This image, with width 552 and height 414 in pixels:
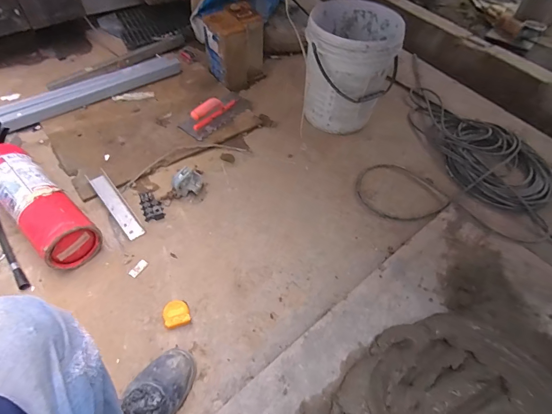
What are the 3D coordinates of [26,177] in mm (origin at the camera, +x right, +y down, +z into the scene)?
(-640, -76, 852)

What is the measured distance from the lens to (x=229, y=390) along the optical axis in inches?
27.56

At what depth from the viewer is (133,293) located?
0.821 metres

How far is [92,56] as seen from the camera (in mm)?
1420

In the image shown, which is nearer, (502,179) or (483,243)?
(483,243)

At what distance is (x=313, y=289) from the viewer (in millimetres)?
854

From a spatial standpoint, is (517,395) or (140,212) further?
(140,212)

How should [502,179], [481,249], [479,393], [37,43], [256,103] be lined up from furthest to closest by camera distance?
[37,43], [256,103], [502,179], [481,249], [479,393]

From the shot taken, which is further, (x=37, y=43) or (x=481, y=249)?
(x=37, y=43)

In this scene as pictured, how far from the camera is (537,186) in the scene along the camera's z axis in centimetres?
105.6

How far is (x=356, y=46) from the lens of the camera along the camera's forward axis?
3.078ft

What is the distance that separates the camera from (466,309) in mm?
805

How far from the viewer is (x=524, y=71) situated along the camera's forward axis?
1.437 meters

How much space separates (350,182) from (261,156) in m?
0.307

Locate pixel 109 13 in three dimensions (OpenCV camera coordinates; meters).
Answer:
(-0.783, -0.910, 1.563)

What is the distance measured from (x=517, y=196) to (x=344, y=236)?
0.571 meters

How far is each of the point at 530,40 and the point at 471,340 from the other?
5.117 feet

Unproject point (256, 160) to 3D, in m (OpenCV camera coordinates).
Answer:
(-0.065, -0.154, 1.108)

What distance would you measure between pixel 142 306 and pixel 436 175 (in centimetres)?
96.6

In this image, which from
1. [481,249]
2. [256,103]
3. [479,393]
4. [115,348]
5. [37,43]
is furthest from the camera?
[37,43]

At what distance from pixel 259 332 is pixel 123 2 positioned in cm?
160.9

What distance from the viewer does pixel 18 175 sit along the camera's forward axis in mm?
852

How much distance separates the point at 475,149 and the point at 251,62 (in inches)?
34.72
